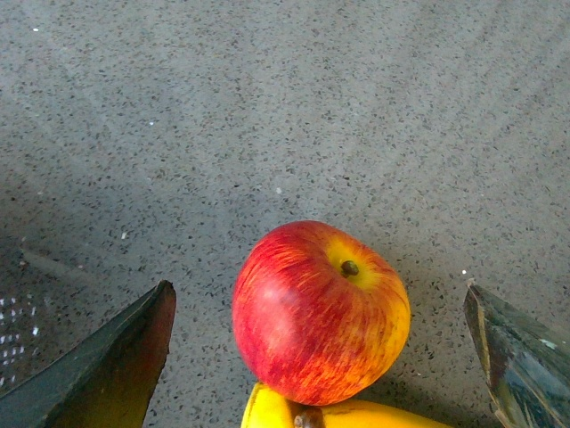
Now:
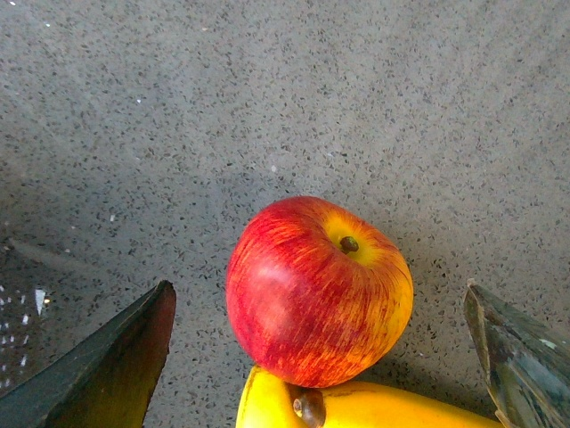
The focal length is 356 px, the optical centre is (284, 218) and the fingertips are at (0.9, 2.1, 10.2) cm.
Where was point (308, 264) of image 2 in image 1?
[311, 289]
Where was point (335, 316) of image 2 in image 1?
[335, 337]
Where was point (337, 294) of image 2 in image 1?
[337, 317]
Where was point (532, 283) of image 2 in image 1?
[527, 306]
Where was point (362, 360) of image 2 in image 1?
[361, 380]
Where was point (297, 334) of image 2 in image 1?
[299, 354]
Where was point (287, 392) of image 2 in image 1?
[288, 409]
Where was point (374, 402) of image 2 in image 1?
[372, 421]
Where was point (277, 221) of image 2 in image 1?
[282, 246]
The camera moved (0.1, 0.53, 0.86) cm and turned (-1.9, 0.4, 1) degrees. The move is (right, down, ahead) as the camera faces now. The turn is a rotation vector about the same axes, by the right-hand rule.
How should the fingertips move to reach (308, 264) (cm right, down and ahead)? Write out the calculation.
Match in image 1: (311, 289)
Lens distortion: small
Corrected for the turn = (311, 289) rotated by (1.9, -0.4, -1) degrees = (309, 276)
Disparity in y = 276 - 264 = 12 px
Pixels from centre = 276 - 218 = 58 px
Depth = (focal length × move down - pixels from centre × move ahead) / disparity = (356 × 0.53 - 58 × 0.86) / 12 = (188.68 - 49.88) / 12 = 138.8 / 12 = 11.6 cm
Right of the camera = (x - centre x) × depth / focal length = (308 - 284) × 11.6 / 356 = 0.8 cm
Down from the camera = (y - centre y) × depth / focal length = (264 - 218) × 11.6 / 356 = 1.5 cm
Offset = (right, down, depth) - fingertips = (0.8, 1.5, 11.6) - (0.9, 2.1, 10.2) = (-0.1, -0.6, 1.4) cm
Would the fingertips close on that exact spot? no
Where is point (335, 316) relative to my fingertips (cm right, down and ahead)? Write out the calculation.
Match in image 1: (335, 337)
Lens distortion: small
Corrected for the turn = (335, 337) rotated by (1.9, -0.4, -1) degrees = (334, 323)
Disparity in y = 323 - 316 = 7 px, too small to triangulate
Depth ≈ 11.5 cm
Right of the camera = (x - centre x) × depth / focal length = (335 - 284) × 11.5 / 356 = 1.6 cm
Down from the camera = (y - centre y) × depth / focal length = (316 - 218) × 11.5 / 356 = 3.2 cm
Offset = (right, down, depth) - fingertips = (1.6, 3.2, 11.5) - (0.9, 2.1, 10.2) = (0.7, 1.1, 1.3) cm
Would the fingertips close on that exact spot? maybe
